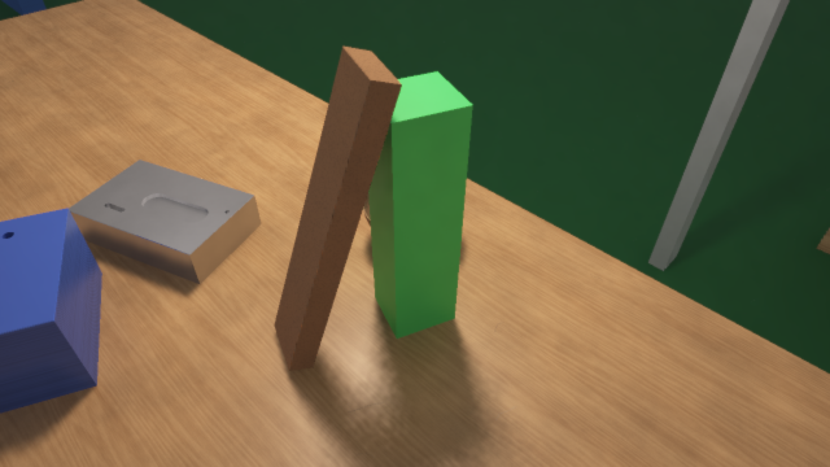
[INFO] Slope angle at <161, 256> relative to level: 90°
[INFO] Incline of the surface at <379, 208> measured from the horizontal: 90°
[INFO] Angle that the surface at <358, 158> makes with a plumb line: 0°
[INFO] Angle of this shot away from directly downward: 48°
